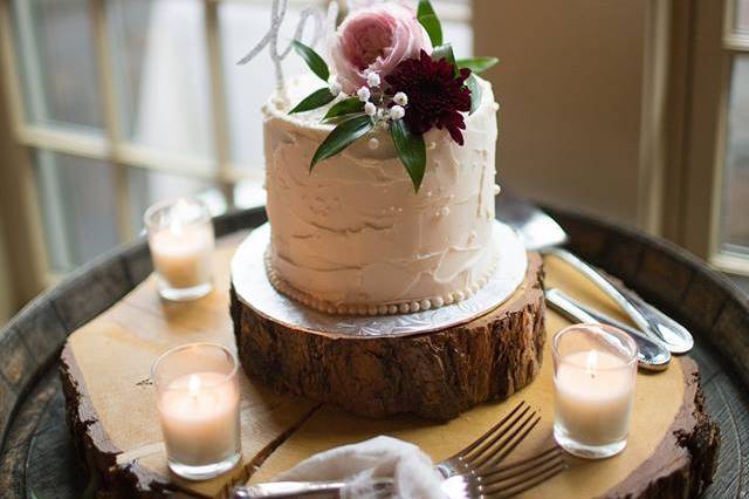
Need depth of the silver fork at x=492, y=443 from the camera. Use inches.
About 38.1 inches.
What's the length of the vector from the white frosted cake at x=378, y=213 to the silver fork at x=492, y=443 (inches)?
Roughly 5.9 inches.
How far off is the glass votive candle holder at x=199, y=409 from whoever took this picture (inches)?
Maybe 37.3 inches.
